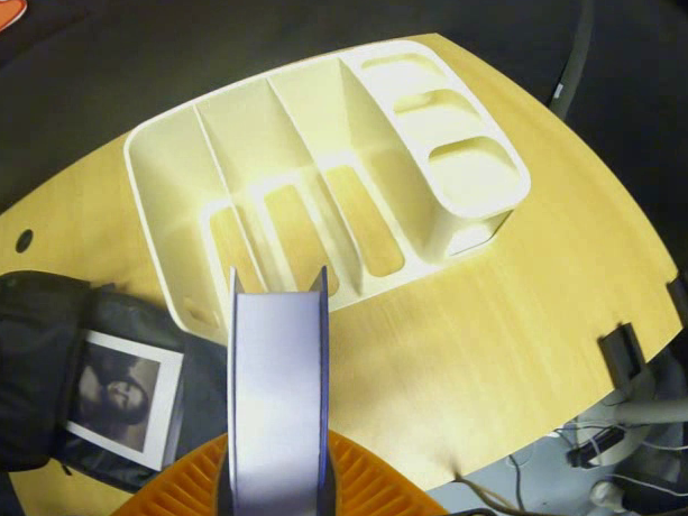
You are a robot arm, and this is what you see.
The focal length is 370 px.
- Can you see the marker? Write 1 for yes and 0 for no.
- 0
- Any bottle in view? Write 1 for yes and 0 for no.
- 0
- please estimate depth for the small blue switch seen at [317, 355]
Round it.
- Small blue switch not found.
